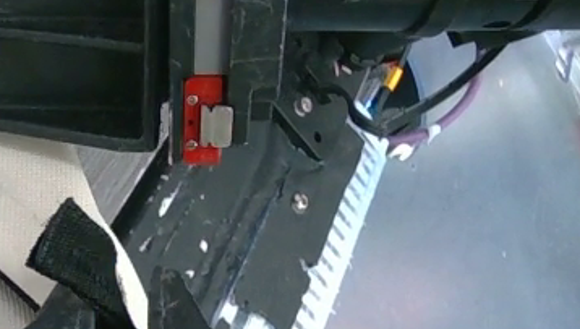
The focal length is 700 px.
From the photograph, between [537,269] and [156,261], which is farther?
[537,269]

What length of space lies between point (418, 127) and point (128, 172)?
254 millimetres

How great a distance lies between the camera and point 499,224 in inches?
22.64

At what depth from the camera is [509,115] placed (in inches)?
24.98

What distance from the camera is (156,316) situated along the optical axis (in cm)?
11.1

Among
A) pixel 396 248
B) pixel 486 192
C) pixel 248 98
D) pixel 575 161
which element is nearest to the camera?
pixel 248 98

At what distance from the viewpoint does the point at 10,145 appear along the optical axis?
0.17 meters

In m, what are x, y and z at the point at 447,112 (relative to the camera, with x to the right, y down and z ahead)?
(0.110, -0.037, 0.548)

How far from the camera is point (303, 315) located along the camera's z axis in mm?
379

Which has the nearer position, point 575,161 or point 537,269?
point 537,269

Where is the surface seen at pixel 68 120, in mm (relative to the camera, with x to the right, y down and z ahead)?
(-52, -10, 159)

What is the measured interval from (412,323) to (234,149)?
170 millimetres

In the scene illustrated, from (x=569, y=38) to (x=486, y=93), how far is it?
0.20 meters

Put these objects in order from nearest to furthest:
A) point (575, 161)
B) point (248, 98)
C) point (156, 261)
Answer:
point (248, 98) → point (156, 261) → point (575, 161)

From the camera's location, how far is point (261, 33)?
0.452 ft

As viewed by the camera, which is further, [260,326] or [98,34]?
[260,326]

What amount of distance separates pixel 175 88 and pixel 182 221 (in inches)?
7.70

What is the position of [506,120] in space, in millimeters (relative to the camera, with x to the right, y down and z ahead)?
(171, -35, 629)

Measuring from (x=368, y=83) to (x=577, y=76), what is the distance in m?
0.37

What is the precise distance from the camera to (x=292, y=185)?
39.4 centimetres

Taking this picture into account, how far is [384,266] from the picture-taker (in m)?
0.45

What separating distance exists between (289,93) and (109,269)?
0.28 metres

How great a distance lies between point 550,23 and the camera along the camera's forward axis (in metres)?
0.17
